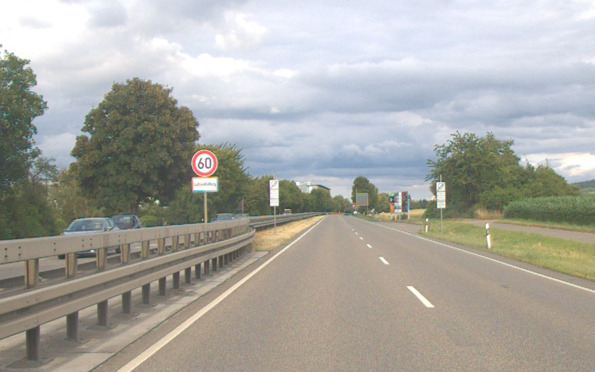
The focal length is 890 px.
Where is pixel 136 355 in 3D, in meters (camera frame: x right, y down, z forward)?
(-1.67, 1.69, 9.42)

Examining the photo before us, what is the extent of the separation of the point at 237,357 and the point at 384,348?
1704mm

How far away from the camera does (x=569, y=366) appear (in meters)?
8.68

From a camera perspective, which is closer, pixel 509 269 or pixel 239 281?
pixel 239 281

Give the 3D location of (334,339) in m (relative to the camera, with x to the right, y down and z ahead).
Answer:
(0.43, 1.74, 10.53)

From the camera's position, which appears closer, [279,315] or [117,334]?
[117,334]

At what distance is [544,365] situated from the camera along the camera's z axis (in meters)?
8.81

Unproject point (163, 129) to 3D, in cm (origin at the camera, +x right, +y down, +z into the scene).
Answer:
(-1198, -485, 8122)

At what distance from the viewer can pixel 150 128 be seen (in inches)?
3193

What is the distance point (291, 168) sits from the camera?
198ft

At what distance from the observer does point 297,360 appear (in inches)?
358

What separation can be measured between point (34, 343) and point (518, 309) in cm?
773

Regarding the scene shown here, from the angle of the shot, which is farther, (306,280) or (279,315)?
(306,280)

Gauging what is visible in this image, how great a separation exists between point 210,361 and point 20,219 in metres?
46.2

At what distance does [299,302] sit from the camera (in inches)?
584

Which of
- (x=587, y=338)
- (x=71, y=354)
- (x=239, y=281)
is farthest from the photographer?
(x=239, y=281)

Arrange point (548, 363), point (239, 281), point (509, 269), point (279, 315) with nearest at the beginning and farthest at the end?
point (548, 363) < point (279, 315) < point (239, 281) < point (509, 269)

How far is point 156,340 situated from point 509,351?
4.10 meters

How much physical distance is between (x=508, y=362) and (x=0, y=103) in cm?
4346

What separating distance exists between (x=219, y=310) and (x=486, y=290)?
6.06m

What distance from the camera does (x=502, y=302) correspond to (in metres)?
14.9

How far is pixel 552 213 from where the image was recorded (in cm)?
5973

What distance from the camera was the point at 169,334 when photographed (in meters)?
10.9
